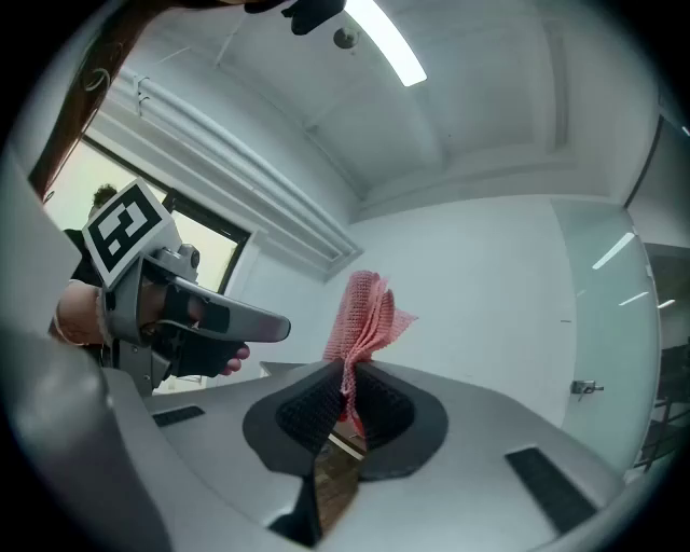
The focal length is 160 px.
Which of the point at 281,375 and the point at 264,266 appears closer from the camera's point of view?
the point at 281,375

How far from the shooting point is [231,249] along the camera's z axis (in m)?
1.591

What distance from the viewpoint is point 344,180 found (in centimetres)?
262.7

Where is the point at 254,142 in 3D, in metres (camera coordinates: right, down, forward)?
(-1.108, -1.621, 1.459)

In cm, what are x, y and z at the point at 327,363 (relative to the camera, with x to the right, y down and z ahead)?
(-1.3, 5.4, 9.4)

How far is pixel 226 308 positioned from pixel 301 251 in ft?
6.544

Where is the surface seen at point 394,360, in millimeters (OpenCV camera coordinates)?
(398, 707, 1282)

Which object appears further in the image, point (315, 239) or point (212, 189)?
point (315, 239)

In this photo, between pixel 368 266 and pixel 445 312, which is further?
pixel 368 266

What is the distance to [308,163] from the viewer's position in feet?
6.757

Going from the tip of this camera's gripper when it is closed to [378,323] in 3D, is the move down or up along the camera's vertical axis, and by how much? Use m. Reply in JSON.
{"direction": "up", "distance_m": 0.022}

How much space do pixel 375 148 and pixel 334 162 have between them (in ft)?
2.292

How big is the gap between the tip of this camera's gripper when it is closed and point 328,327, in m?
1.905

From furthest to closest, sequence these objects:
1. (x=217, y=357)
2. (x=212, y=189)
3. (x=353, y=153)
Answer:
(x=353, y=153)
(x=212, y=189)
(x=217, y=357)

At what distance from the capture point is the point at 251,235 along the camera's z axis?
1.603 metres

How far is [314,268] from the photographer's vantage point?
85.49 inches

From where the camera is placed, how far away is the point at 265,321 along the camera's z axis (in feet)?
0.411

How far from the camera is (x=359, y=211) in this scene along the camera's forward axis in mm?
2643

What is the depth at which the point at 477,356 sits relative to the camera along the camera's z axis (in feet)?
3.002

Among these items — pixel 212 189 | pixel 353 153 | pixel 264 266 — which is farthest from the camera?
pixel 353 153

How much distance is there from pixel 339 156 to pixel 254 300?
2546 millimetres

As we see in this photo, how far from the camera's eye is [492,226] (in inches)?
46.29

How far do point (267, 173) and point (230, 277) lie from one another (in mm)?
1094

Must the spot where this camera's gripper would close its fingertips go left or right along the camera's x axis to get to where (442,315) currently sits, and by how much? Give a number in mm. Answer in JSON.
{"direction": "right", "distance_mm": 778}

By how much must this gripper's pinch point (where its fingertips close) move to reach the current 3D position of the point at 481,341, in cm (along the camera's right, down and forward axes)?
(97.4, 40.4, 83.3)

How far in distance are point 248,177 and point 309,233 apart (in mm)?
905

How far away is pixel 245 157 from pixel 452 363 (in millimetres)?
2303
